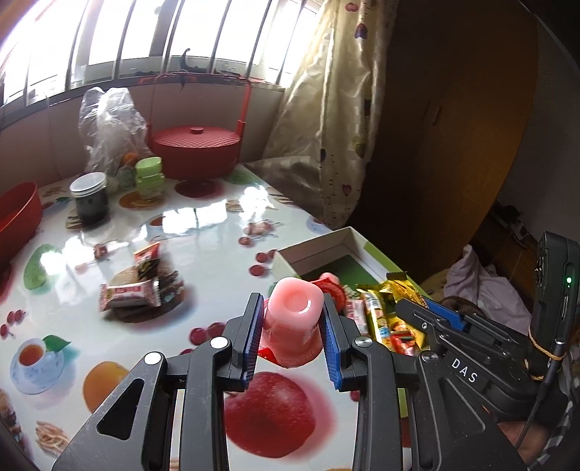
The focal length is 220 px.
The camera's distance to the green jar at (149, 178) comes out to 318mm.
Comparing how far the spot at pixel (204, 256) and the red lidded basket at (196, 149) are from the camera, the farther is the red lidded basket at (196, 149).
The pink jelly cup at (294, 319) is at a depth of 94mm.
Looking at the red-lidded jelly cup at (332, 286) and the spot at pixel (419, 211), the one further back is the spot at pixel (419, 211).
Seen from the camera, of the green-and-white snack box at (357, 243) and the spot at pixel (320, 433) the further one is the green-and-white snack box at (357, 243).
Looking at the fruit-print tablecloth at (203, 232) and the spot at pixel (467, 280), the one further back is the spot at pixel (467, 280).
